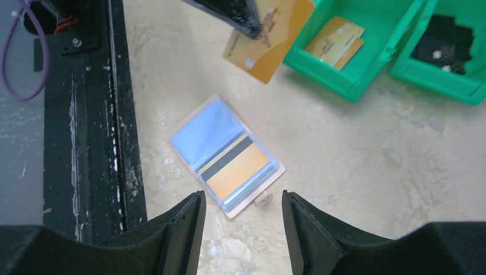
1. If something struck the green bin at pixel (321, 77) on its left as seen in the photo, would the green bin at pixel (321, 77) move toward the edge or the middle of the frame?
the edge
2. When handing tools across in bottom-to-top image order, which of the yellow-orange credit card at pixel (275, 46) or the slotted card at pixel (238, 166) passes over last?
the yellow-orange credit card
